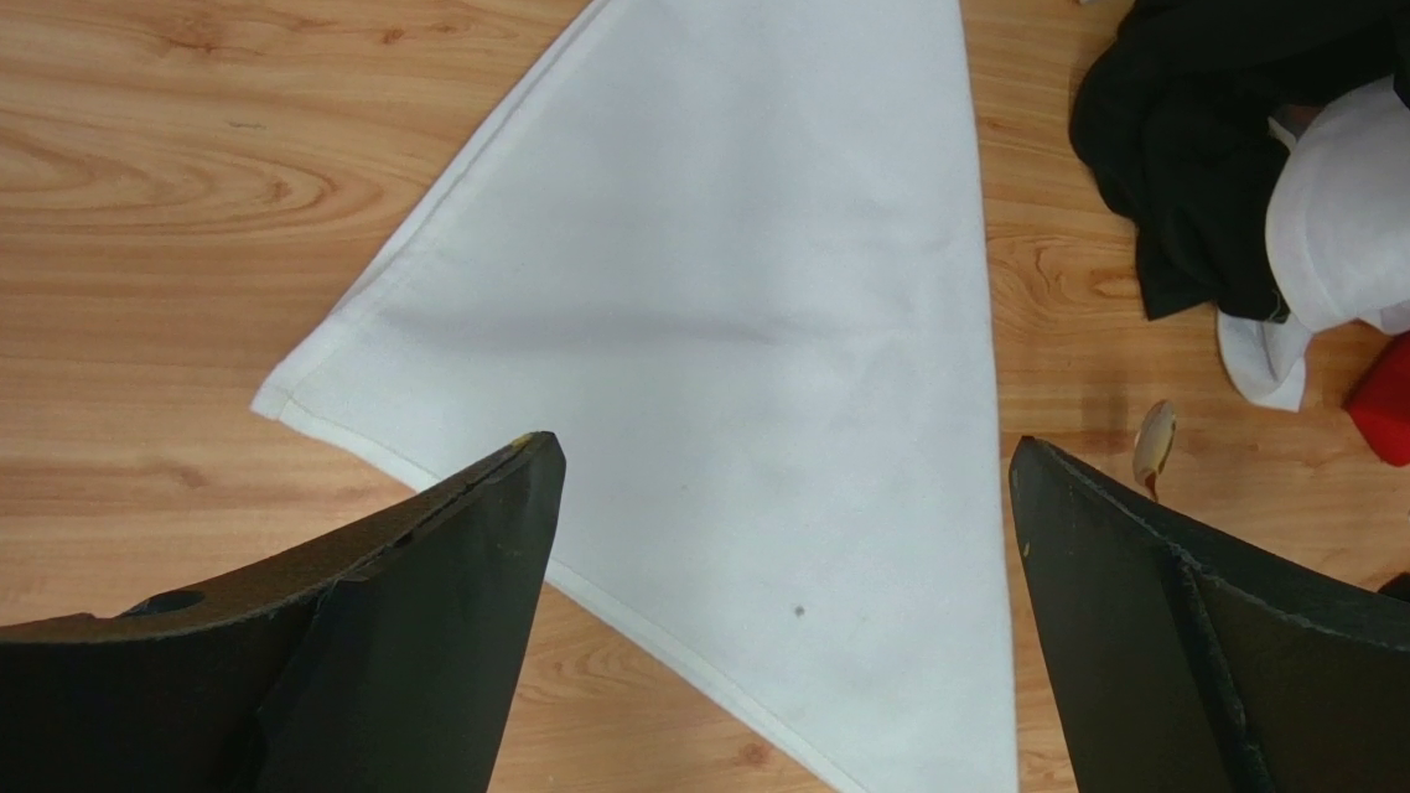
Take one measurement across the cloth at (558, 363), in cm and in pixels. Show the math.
Actual size ~ 33.6 cm
Opposite edges: (265, 383), (990, 336)
Size in the image = sqrt((990 - 265)**2 + (383 - 336)**2) = 727 px
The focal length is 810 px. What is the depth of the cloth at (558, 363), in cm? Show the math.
Distance = focal length * actual size / size in the image = 810 * 33.6 / 727 = 37.4 cm
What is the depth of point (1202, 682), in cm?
8.1
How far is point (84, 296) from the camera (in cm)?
29.1
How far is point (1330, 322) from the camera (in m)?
0.42
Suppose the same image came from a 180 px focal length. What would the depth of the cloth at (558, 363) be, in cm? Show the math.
Distance = focal length * actual size / size in the image = 180 * 33.6 / 727 = 8.3 cm
